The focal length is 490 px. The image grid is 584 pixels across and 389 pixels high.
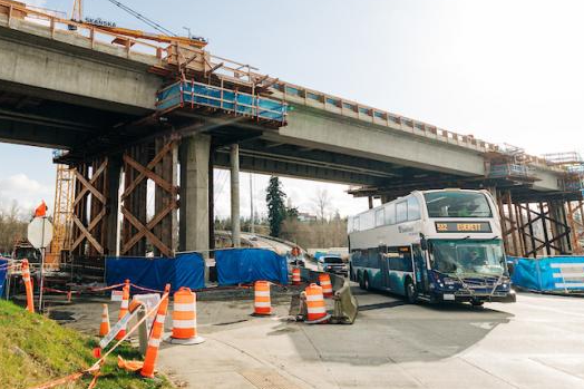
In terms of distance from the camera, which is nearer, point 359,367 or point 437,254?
point 359,367

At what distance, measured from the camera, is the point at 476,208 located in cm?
1819

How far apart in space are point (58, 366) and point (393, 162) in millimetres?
31403

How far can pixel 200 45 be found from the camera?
2837cm

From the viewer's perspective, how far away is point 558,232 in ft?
198

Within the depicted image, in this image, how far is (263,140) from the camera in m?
29.2

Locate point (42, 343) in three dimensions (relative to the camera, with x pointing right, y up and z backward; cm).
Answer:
(-364, -218, -686)

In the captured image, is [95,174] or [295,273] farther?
[95,174]

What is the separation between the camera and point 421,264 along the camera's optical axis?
17.9 metres

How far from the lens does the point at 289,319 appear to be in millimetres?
14744

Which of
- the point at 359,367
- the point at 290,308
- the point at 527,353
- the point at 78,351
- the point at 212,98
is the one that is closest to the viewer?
the point at 78,351

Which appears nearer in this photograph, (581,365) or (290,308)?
(581,365)

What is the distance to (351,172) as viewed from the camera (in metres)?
43.2

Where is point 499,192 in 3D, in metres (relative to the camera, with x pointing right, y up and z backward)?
(18.19, 0.61, -48.82)

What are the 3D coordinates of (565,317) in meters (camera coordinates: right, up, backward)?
(7.74, -3.41, -16.67)

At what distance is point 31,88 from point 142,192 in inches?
384

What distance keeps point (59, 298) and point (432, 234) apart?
46.7 ft

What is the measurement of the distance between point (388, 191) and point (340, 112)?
20.5 m

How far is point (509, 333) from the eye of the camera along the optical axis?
13303mm

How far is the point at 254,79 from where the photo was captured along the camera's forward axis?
23.4m

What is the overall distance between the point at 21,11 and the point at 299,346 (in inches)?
593

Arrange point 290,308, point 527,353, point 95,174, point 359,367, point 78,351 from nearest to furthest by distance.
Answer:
point 78,351 < point 359,367 < point 527,353 < point 290,308 < point 95,174

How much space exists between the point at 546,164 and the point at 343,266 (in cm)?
2349
